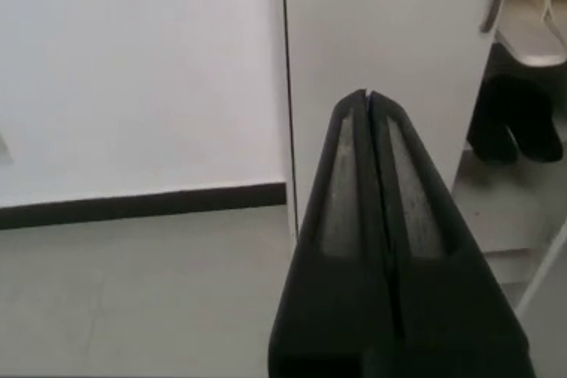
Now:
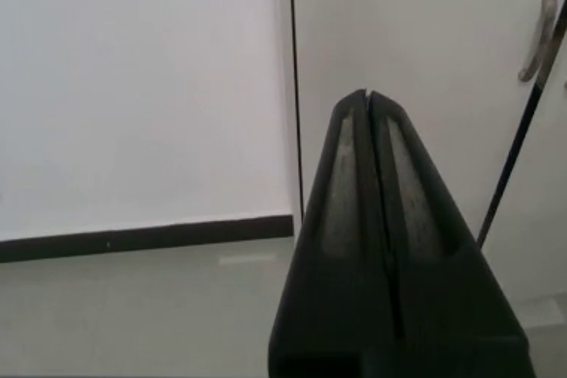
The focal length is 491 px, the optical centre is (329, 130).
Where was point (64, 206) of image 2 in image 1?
[73, 173]
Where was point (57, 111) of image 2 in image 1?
[69, 78]
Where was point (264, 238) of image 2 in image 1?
[261, 206]
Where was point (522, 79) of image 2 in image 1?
[483, 31]
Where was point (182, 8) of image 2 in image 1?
out of view
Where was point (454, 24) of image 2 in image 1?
out of view
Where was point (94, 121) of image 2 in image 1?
[103, 89]
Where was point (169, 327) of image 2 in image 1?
[171, 285]
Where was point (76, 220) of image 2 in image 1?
[84, 186]
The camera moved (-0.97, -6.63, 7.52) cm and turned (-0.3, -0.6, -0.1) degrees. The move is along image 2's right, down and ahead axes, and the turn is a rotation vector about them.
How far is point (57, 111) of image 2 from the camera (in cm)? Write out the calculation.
In image 1: (69, 78)
Lens distortion: small
Corrected for the turn = (69, 78) rotated by (0.3, 0.6, 0.1) degrees = (75, 75)
Parallax in y = 75 - 111 = -36 px
Pixels from centre = 75 - 130 = -55 px
Depth = (focal length * move down - pixels from centre * move ahead) / parallax = (491 * (-6.63) - (-55) * 7.52) / (-36) = (-3255.33 - (-413.6)) / (-36) = -2841.73 / (-36) = 78.9 cm
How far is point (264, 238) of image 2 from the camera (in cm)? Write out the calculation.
In image 1: (261, 206)
Lens distortion: small
Corrected for the turn = (261, 206) rotated by (0.3, 0.6, 0.1) degrees = (266, 203)
Parallax in y = 203 - 238 = -35 px
Pixels from centre = 203 - 130 = 73 px
Depth = (focal length * move down - pixels from centre * move ahead) / parallax = (491 * (-6.63) - 73 * 7.52) / (-35) = (-3255.33 - 548.96) / (-35) = -3804.29 / (-35) = 108.7 cm
